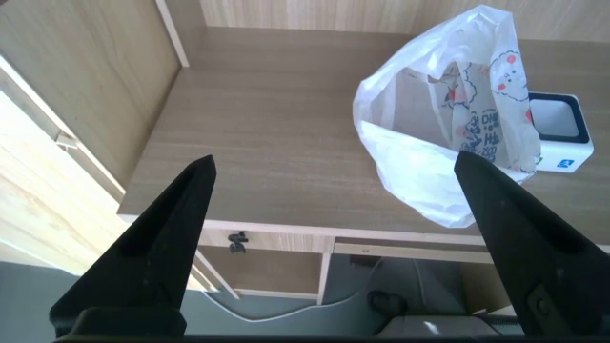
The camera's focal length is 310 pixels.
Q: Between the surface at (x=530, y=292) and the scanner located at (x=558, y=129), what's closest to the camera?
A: The surface at (x=530, y=292)
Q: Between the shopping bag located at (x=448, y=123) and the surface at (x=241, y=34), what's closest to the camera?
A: The shopping bag located at (x=448, y=123)
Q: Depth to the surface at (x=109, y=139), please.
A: 46.2 cm
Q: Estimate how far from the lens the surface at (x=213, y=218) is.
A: 44.6 cm
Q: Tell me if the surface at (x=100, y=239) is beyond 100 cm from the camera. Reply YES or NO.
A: NO
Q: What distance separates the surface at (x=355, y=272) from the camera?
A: 111.9 cm
